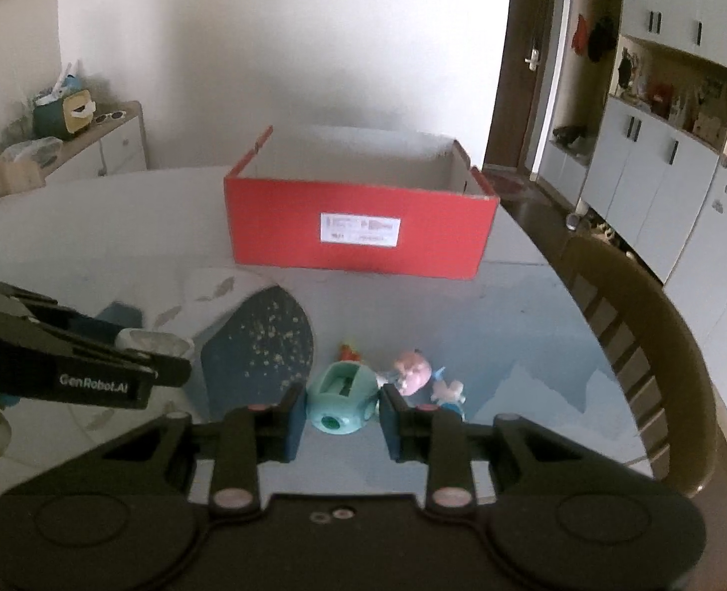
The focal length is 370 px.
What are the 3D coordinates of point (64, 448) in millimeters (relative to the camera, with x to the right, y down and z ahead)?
(-240, 123, 208)

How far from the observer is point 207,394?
0.274 m

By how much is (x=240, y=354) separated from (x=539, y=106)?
3.114m

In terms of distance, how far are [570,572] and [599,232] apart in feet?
8.314

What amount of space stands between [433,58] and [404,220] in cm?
102.5

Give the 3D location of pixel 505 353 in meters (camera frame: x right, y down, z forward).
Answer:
(0.137, 0.055, 0.336)

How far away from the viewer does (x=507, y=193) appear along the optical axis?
2.554 metres

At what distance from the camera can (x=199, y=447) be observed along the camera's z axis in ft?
0.276

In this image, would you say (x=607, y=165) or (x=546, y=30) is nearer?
(x=607, y=165)

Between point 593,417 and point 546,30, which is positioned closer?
point 593,417

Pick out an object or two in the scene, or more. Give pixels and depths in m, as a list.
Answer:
- teal sharpener (342,401): 0.125 m

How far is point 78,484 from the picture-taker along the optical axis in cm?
4.7

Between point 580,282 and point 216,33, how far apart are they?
1.250 meters

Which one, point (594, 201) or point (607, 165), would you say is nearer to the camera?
point (607, 165)

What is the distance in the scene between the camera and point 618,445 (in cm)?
25.7

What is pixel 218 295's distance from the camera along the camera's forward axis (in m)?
0.365

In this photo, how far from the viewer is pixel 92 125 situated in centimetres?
88.6

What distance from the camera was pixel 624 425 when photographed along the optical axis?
274mm
